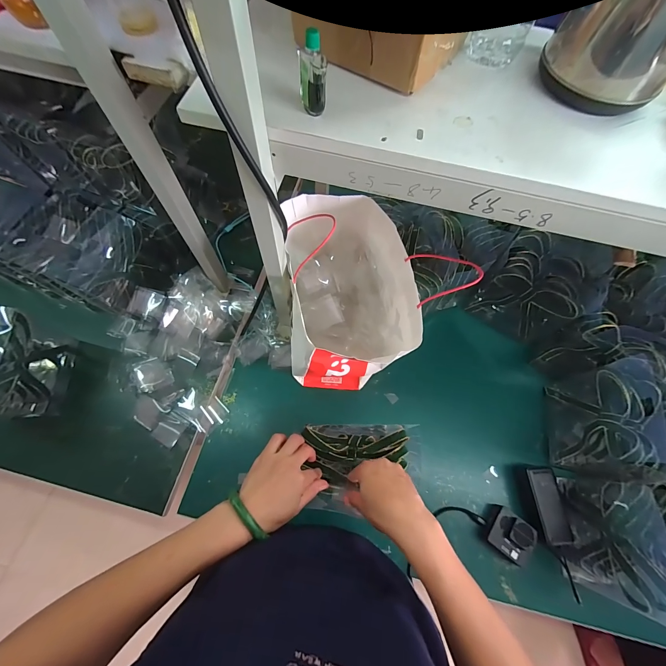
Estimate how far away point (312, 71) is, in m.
0.292
